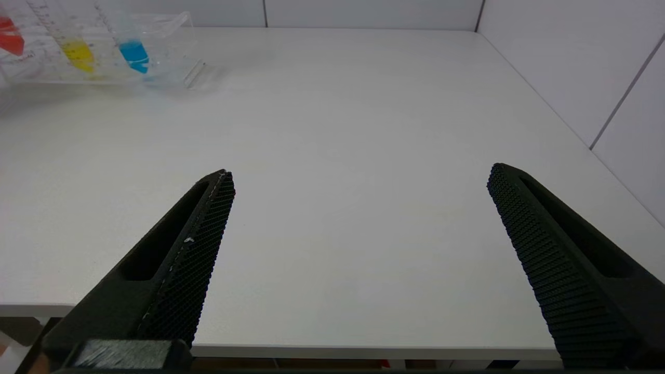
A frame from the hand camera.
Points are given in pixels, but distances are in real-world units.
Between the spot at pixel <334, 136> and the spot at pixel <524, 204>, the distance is 32.1 centimetres.
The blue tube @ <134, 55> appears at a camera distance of 45.8 centimetres.
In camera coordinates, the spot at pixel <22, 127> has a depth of 41.9 centimetres.
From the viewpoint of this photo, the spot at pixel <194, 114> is 44.5 centimetres away.
